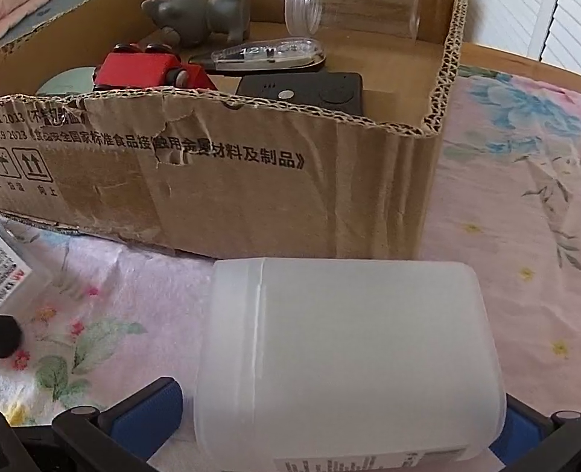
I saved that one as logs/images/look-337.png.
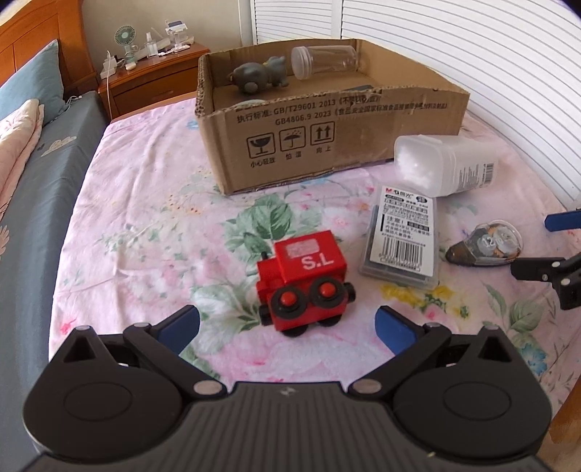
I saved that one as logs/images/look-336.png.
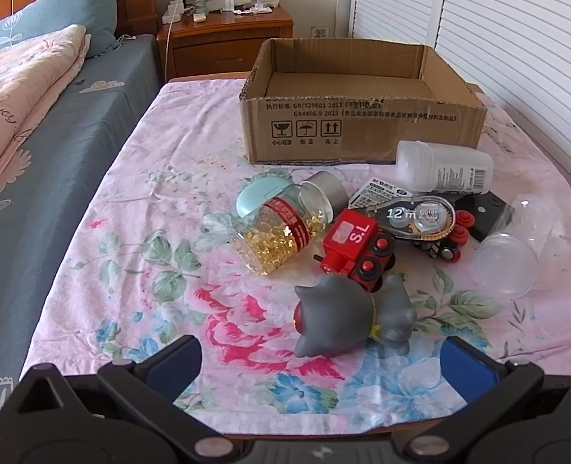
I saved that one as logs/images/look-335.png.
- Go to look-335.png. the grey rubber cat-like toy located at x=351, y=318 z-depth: 209 millimetres.
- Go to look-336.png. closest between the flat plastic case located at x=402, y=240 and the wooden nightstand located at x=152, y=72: The flat plastic case.
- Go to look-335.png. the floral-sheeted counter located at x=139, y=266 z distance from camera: 294 millimetres.
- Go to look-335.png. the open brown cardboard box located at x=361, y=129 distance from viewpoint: 351 millimetres.
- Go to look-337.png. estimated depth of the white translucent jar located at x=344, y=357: 109 millimetres.
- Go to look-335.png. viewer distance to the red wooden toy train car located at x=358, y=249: 258 millimetres.
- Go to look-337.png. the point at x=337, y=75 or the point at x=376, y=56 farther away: The point at x=376, y=56.
